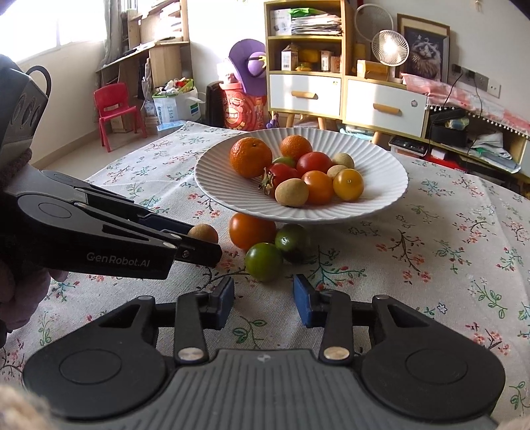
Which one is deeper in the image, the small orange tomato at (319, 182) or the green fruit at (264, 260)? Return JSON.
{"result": "small orange tomato"}
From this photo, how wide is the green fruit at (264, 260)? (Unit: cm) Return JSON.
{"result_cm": 2.5}
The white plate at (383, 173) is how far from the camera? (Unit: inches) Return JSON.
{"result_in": 8.9}
